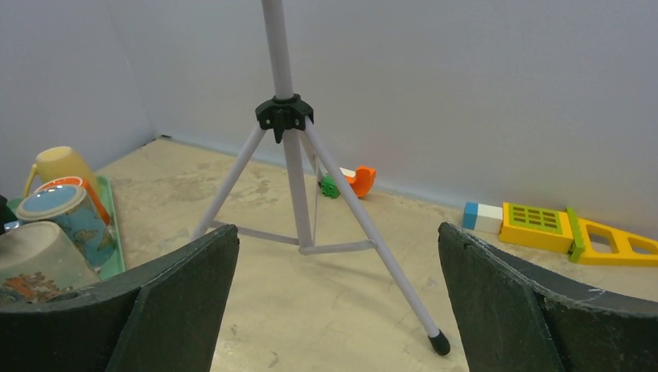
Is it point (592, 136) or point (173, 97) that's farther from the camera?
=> point (173, 97)
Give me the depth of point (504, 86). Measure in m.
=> 0.501 meters
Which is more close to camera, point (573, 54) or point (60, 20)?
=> point (573, 54)
